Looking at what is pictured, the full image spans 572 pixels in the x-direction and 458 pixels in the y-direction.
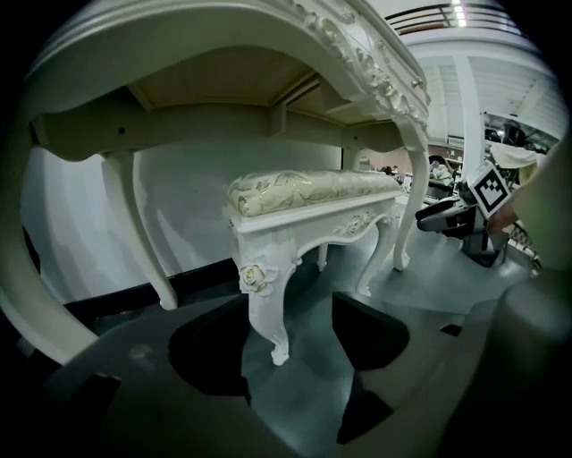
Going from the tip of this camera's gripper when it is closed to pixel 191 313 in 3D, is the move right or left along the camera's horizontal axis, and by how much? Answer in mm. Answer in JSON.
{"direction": "left", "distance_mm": 54}

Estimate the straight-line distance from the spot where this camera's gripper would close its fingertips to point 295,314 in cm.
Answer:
40.2

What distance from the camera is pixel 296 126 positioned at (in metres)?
0.408

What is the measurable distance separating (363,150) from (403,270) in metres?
0.634

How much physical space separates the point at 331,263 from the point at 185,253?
0.639 meters

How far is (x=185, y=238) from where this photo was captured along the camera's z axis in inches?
16.04

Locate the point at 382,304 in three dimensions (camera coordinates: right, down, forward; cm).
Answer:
(5.1, 4.1, 6.0)

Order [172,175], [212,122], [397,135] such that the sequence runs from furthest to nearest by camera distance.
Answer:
[397,135]
[172,175]
[212,122]

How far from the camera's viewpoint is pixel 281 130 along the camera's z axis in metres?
0.328

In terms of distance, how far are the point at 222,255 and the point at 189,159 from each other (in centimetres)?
36.4

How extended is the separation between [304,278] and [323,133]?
62.1 centimetres

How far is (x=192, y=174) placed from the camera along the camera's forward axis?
0.353 meters

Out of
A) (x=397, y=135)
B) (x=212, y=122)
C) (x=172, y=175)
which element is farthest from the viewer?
(x=397, y=135)

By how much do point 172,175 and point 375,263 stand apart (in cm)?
67.9

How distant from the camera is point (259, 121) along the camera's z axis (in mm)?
357

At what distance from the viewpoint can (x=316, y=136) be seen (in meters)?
0.473

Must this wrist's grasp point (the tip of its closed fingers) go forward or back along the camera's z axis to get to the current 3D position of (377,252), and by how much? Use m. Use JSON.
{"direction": "forward", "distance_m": 0.248}

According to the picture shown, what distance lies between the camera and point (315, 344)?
338 millimetres

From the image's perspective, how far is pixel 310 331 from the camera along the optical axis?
37.6cm

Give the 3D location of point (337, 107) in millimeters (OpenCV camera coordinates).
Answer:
(80, -205, 174)

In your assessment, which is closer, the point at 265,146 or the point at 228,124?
the point at 228,124

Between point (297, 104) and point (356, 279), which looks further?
point (356, 279)

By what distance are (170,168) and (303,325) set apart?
25.53 inches

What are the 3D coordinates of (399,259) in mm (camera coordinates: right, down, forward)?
(512, 138, 520)

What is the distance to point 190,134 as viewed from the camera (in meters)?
0.271

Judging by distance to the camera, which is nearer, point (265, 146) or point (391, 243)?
point (391, 243)

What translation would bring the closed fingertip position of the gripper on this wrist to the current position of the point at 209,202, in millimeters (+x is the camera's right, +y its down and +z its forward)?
(-279, -147, 305)
